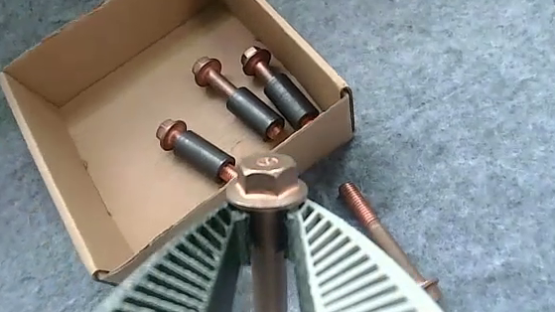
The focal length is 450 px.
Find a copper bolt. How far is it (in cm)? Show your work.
Location: (351, 194)
Edges: (340, 185), (439, 299)
Size in pixels = √((439 - 340)² + (299 - 185)²) = 151 px
Physical size ≈ 7.4 cm
Depth = focal length · physical size / size in pixels = 450 · 7.4 / 151 = 22.1 cm
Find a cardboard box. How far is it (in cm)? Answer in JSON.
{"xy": [90, 93], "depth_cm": 31.8}
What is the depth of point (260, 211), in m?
0.113
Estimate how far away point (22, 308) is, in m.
0.260
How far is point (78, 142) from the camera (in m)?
0.301
